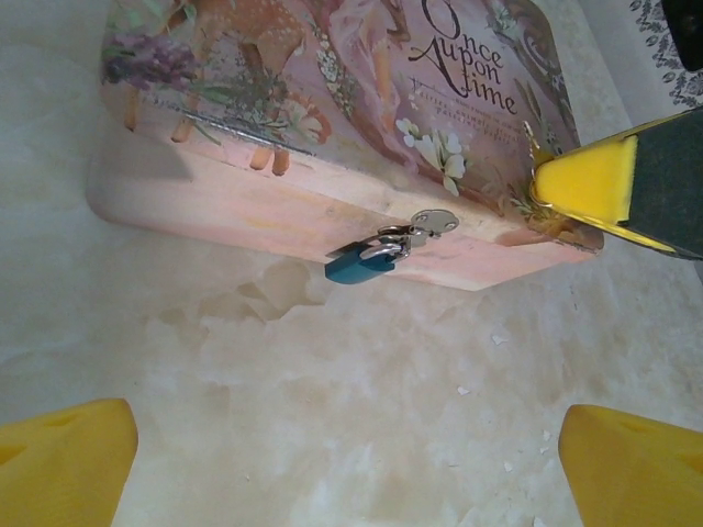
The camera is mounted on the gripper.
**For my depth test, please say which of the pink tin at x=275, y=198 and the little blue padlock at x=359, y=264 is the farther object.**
little blue padlock

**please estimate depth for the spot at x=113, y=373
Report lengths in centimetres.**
16.2

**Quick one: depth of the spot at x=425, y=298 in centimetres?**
26.5

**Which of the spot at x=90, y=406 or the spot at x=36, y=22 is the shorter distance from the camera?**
spot at x=90, y=406

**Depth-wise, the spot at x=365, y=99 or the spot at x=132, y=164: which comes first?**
spot at x=132, y=164

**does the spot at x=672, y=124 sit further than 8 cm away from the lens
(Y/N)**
Y

